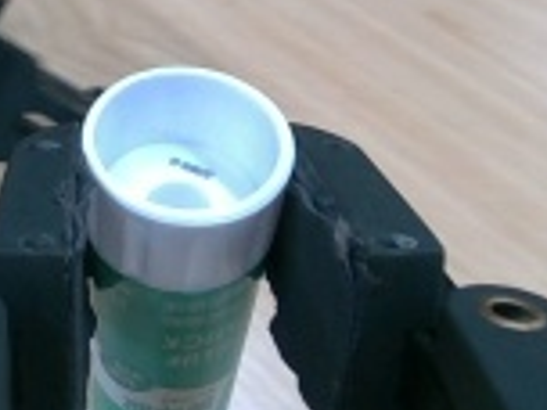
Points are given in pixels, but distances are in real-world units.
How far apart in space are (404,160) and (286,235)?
0.18 meters

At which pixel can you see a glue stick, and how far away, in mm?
(174, 350), 103 mm

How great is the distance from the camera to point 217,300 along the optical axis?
9.6 centimetres

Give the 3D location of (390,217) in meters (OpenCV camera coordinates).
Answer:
(0.011, 0.001, 0.084)

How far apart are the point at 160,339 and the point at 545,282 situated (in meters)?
0.17

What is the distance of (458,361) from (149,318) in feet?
0.13

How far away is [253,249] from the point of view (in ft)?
0.30

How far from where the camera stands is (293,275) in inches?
3.67

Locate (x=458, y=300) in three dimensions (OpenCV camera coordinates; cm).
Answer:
(1.6, 0.9, 7.7)

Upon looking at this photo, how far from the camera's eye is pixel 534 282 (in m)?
0.24

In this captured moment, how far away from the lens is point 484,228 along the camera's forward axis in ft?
0.83

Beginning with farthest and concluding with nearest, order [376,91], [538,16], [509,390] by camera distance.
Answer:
[538,16]
[376,91]
[509,390]

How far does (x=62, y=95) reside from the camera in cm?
19.6

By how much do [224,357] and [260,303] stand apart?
0.11 metres

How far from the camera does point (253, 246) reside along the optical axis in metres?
0.09

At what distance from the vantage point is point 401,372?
0.08 m

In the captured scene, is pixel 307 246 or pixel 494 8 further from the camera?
pixel 494 8

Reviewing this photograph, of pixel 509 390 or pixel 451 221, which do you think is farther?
pixel 451 221
